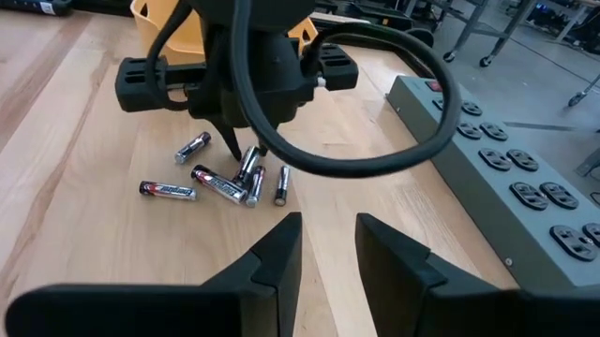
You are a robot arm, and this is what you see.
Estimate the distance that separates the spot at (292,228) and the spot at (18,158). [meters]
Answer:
About 0.267 m apart.
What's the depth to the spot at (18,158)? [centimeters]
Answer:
Approximately 23.6 cm.
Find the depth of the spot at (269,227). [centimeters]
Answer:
Somewhere near 24.2 cm.
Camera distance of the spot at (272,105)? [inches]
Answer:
Roughly 7.1 in.
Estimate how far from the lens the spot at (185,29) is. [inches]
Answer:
Somewhere near 16.2 in.
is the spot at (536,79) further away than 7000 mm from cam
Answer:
No.
